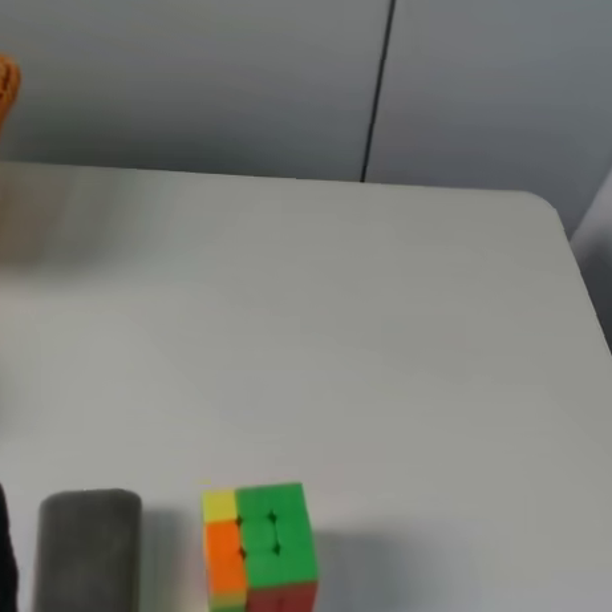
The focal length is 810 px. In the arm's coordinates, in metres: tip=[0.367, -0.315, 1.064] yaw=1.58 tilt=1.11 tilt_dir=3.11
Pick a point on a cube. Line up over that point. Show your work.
Cube: at (258, 546)
Spot straight below the gripper: below the picture
Error right in the picture ≈ 0.007 m
Error up in the picture ≈ 0.101 m
Picture right, in the arm's axes = (cos(yaw), sin(yaw)) = (cos(1.58), sin(1.58)) = (-0.009, 1.000)
Picture up, in the arm's axes = (-sin(yaw), cos(yaw)) = (-1.000, -0.009)
Move = error right × picture right + error up × picture up = 0.007 × (-0.009, 1.000) + 0.101 × (-1.000, -0.009) = (-0.101, 0.006) m
New position = tip + move = (0.367, -0.315) + (-0.101, 0.006) = (0.266, -0.309) m
Length of the move = √((-0.101)² + 0.006²) = 0.101 m
Lined up already (within 0.02 m)? 0.101 ≥ 0.02, so no
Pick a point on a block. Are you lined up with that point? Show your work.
Block: at (88, 546)
Spot straight below the gripper: below the picture
Error right in the picture ≈ -0.076 m
Error up in the picture ≈ 0.120 m
Picture right, in the arm's axes = (cos(yaw), sin(yaw)) = (cos(1.58), sin(1.58)) = (-0.009, 1.000)
Picture up, in the arm's axes = (-sin(yaw), cos(yaw)) = (-1.000, -0.009)
Move = error right × picture right + error up × picture up = -0.076 × (-0.009, 1.000) + 0.120 × (-1.000, -0.009) = (-0.119, -0.077) m
New position = tip + move = (0.367, -0.315) + (-0.119, -0.077) = (0.248, -0.392) m
Length of the move = √((-0.119)² + (-0.077)²) = 0.142 m
Lined up (within 0.02 m)? 0.142 ≥ 0.02, so no
